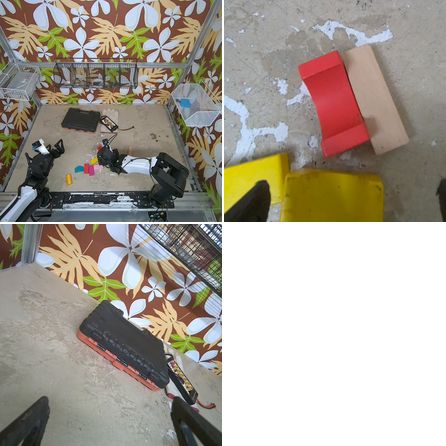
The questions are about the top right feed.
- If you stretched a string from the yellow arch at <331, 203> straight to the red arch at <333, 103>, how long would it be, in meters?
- About 0.061 meters, straight-line.
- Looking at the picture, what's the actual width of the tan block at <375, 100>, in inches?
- I'd put it at 1.0 inches.
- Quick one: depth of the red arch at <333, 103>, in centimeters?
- Somewhere near 14.0 centimeters.
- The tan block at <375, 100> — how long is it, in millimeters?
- Around 75 millimeters long.
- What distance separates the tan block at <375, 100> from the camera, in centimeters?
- Around 14.0 centimeters.
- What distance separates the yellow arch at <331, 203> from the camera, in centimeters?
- Maybe 12.1 centimeters.
